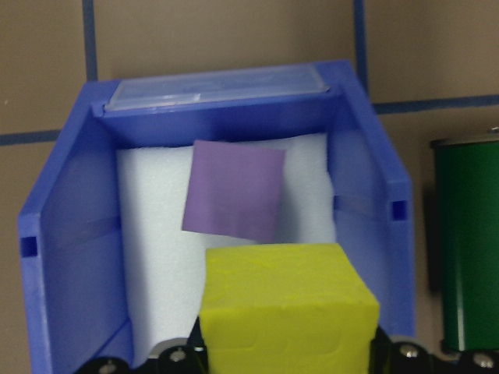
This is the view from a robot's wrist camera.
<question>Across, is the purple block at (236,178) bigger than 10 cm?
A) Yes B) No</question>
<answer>B</answer>
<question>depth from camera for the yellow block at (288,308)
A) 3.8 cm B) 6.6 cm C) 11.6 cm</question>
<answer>C</answer>
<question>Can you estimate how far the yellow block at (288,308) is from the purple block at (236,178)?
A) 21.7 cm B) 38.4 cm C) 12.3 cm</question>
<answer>C</answer>
